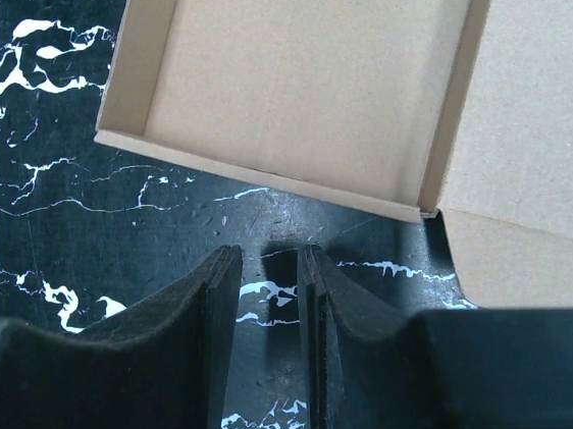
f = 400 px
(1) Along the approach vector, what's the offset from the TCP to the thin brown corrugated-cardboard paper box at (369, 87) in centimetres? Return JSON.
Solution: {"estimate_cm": 5.9}
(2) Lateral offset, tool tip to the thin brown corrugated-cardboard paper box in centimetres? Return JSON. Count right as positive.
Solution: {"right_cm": 4.3}
